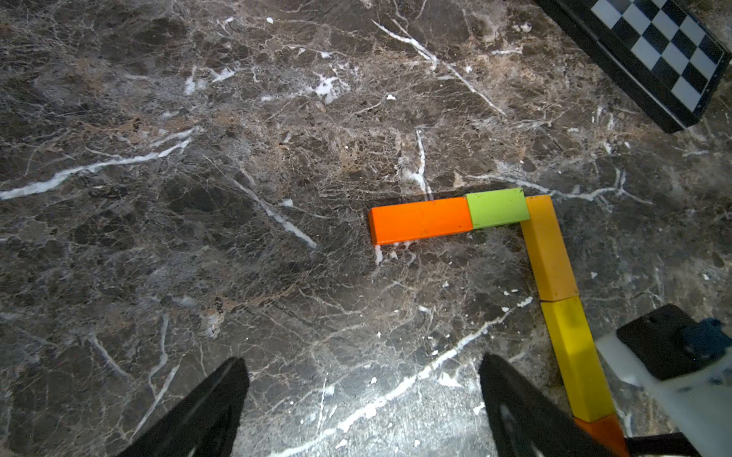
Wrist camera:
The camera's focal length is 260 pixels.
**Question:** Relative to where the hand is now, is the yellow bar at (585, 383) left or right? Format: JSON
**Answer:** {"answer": "right"}

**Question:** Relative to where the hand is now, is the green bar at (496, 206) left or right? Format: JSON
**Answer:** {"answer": "right"}

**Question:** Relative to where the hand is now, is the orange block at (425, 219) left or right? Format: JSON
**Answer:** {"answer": "right"}

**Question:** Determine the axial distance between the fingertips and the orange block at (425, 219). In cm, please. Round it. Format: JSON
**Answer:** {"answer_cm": 13}

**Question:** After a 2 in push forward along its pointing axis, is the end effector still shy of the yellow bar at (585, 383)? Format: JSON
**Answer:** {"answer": true}

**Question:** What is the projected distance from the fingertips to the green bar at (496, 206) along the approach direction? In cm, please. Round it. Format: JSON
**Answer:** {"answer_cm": 15}

